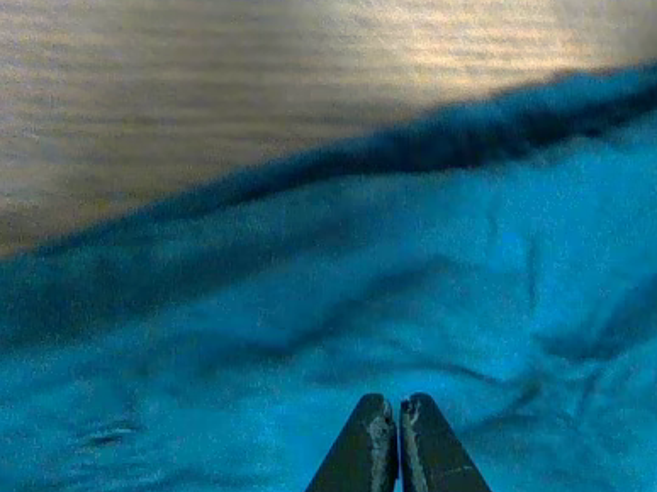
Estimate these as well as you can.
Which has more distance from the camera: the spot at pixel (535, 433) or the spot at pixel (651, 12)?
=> the spot at pixel (651, 12)
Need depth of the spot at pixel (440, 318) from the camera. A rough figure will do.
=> 189 mm
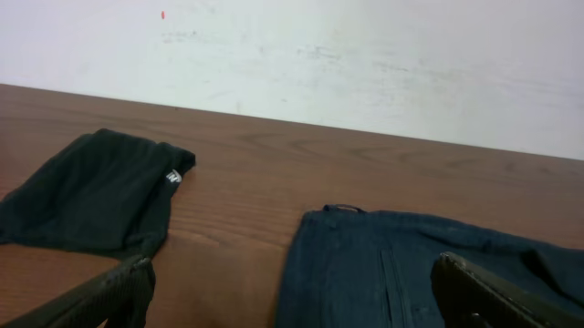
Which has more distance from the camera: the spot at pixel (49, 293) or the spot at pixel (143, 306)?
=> the spot at pixel (49, 293)
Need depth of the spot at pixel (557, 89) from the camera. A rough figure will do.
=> 587 mm
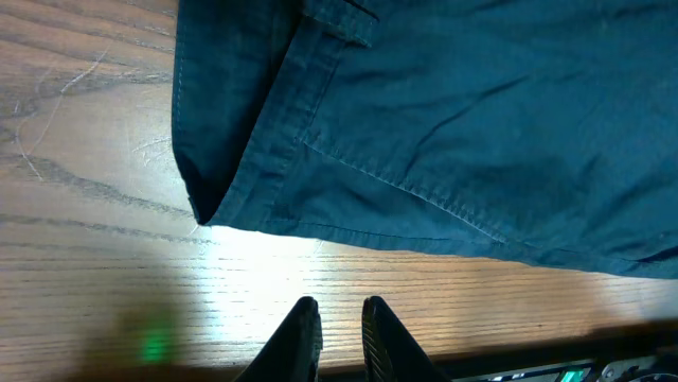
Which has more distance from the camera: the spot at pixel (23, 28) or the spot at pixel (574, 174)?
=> the spot at pixel (574, 174)
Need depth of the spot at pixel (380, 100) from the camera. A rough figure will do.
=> 175 mm
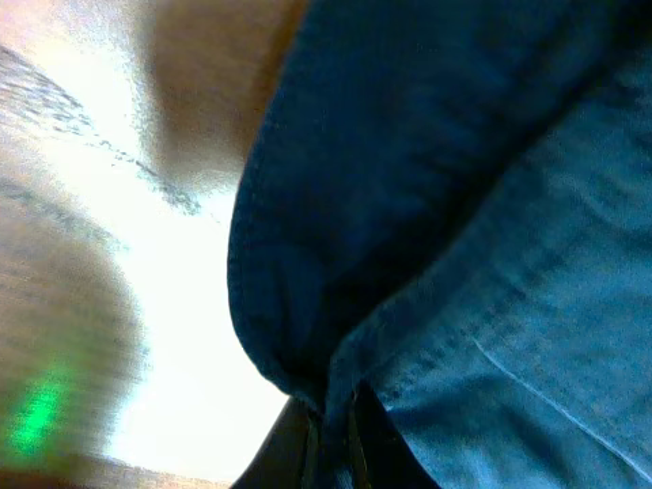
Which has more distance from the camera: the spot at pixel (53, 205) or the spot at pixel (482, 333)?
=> the spot at pixel (482, 333)
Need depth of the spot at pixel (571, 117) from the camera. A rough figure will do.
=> 85 mm
